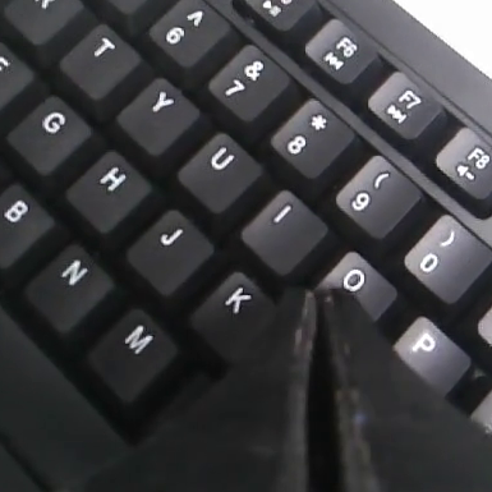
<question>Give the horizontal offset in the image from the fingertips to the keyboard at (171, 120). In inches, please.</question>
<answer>left 1.2 in</answer>
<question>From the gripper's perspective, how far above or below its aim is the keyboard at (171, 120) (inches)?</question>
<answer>up 1.6 in</answer>
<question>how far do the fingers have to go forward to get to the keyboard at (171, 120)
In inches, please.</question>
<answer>1.4 in</answer>
